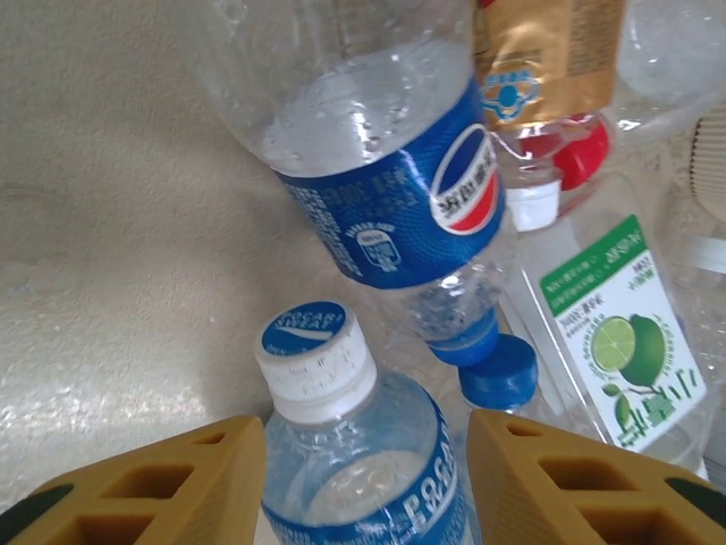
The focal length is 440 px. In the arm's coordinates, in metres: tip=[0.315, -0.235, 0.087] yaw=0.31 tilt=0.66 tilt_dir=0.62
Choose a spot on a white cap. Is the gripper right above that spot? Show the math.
White cap: at (311, 352)
Spot straight below the gripper: (304, 382)
Gap right in the image: about 0.002 m
Gap up in the image: about 0.008 m
Image right, in the arm's axes = (cos(yaw), sin(yaw)) = (cos(0.31), sin(0.31)) = (0.952, 0.305)
Image up, in the arm's axes = (-sin(yaw), cos(yaw)) = (-0.305, 0.952)
Move = gap right * image right + gap up * image up = 0.002 * (0.952, 0.305) + 0.008 * (-0.305, 0.952) = (-0.001, 0.008) m
Goal = tip + move = (0.315, -0.235) + (-0.001, 0.008) = (0.314, -0.227) m
Length of the move = sqrt((-0.001)^2 + 0.008^2) = 0.008 m
Lined up (within 0.02 m)? 0.008 < 0.02, so yes
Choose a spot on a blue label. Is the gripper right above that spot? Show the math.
Blue label: at (402, 220)
Spot straight below the gripper: (304, 382)
Gap right in the image: about 0.021 m
Gap up in the image: about 0.042 m
Image right, in the arm's axes = (cos(yaw), sin(yaw)) = (cos(0.31), sin(0.31)) = (0.952, 0.305)
Image up, in the arm's axes = (-sin(yaw), cos(yaw)) = (-0.305, 0.952)
Move = gap right * image right + gap up * image up = 0.021 * (0.952, 0.305) + 0.042 * (-0.305, 0.952) = (0.007, 0.046) m
Goal = tip + move = (0.315, -0.235) + (0.007, 0.046) = (0.322, -0.189) m
Length of the move = sqrt(0.007^2 + 0.046^2) = 0.047 m
Lined up (within 0.02 m)? 0.047 >= 0.02, so no
